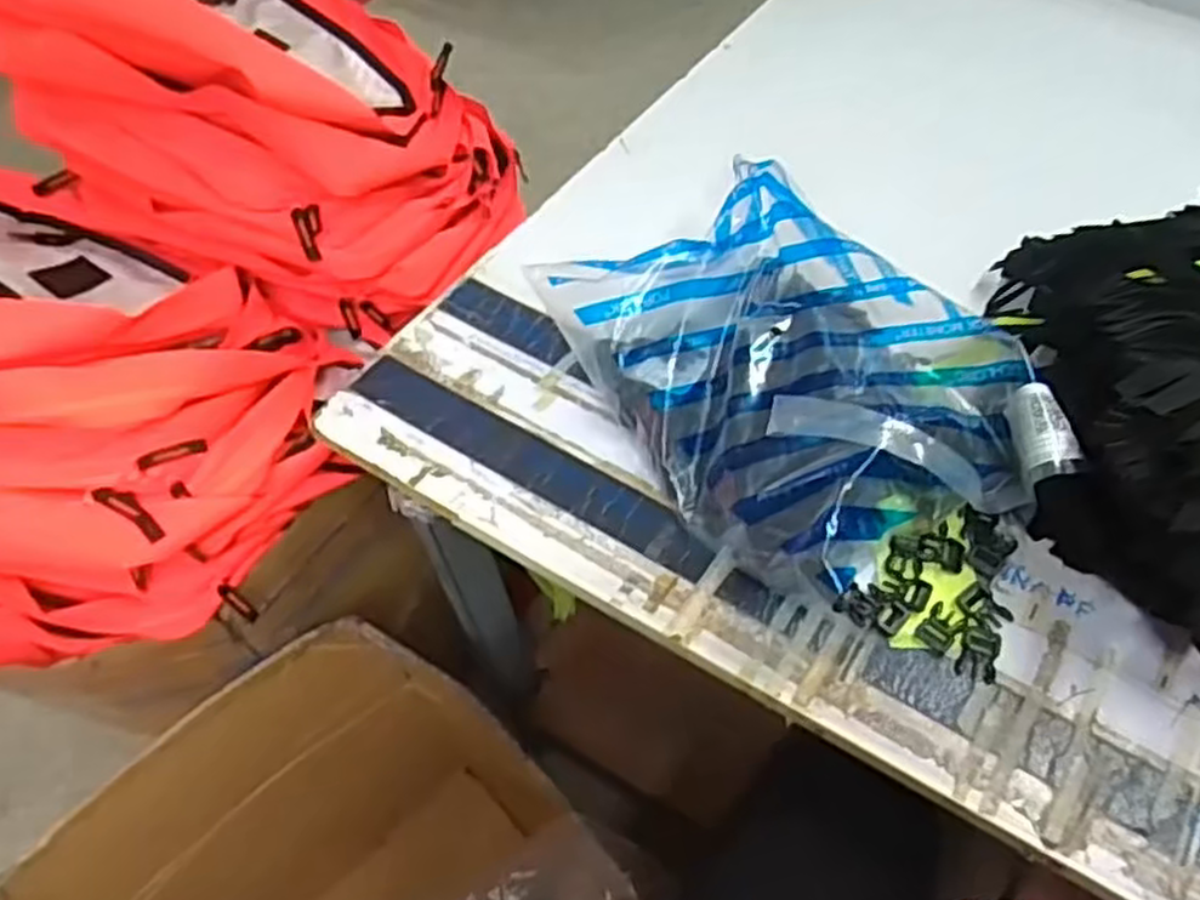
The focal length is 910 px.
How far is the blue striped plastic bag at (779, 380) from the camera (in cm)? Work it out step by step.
Endpoints: (764, 160), (1006, 517)
Actual size: about 28.0 cm
Apparent size = sqrt((1006 - 764)^2 + (517 - 160)^2) = 431 px
Depth = focal length * actual size / apparent size = 910 * 28.0 / 431 = 59.1 cm
